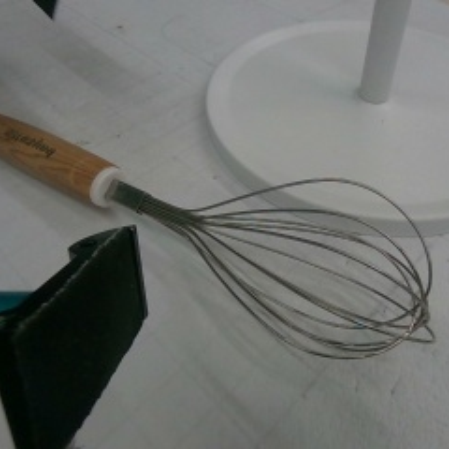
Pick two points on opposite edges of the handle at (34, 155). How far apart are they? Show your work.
Actual size ≈ 2.1 cm
Opposite edges: (27, 171), (45, 132)
Apparent size = √((45 − 27)² + (171 − 132)²) = 43 px
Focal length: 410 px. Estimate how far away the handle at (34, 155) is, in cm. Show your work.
Depth = focal length × actual size / apparent size = 410 × 2.1 / 43 = 20.0 cm
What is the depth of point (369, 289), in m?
0.170
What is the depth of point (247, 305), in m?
0.162
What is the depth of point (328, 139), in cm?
22.0
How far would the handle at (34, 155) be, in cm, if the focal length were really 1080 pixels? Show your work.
Depth = focal length × actual size / apparent size = 1080 × 2.1 / 43 = 52.7 cm
